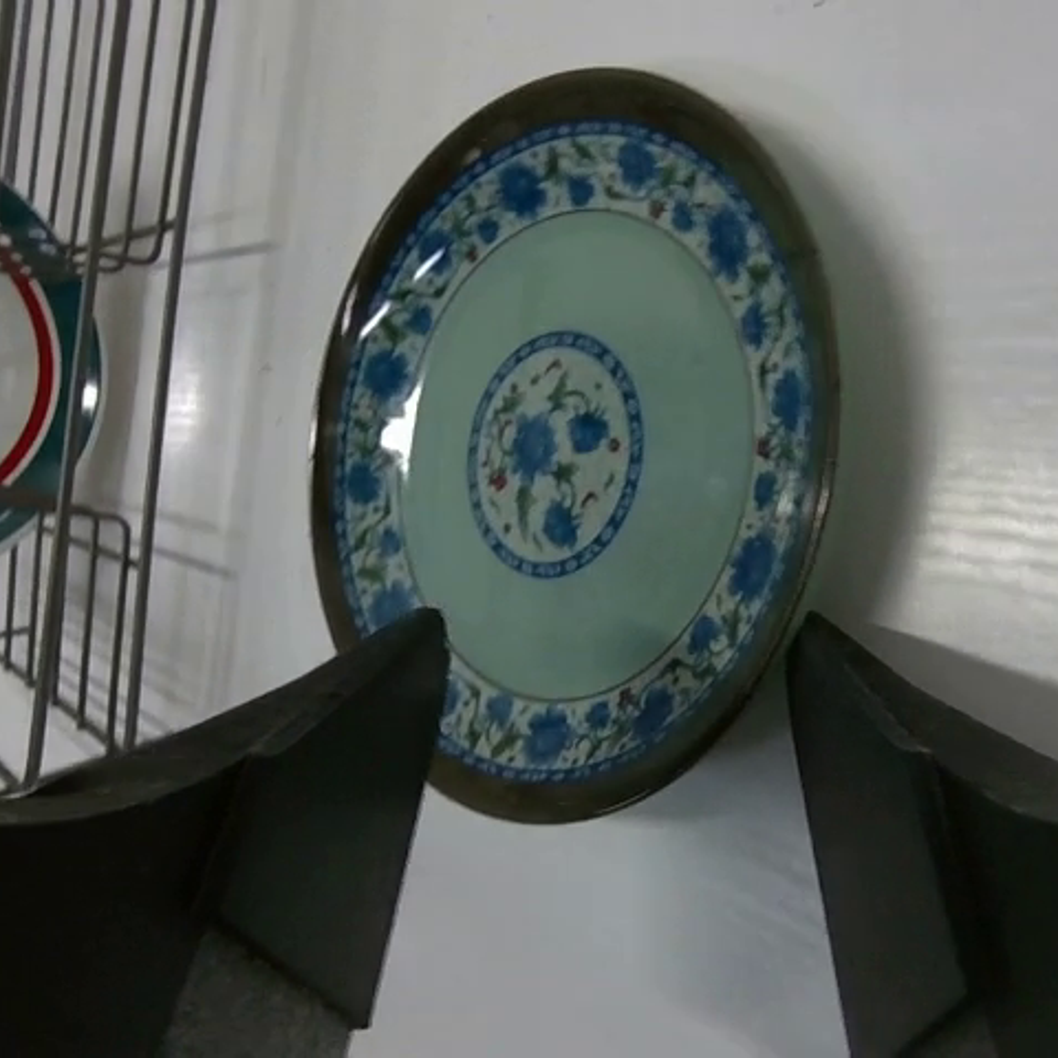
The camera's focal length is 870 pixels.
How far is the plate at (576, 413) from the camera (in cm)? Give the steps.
True span ~ 14.6 cm
Edges: (548, 821), (598, 71)
Span in the image = sqrt((598 - 548)**2 + (821 - 71)**2) = 752 px
Distance = focal length * true span / span in the image = 870 * 14.6 / 752 = 16.9 cm
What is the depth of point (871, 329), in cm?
14.7
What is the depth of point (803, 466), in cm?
14.2
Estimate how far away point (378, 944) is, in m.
0.116
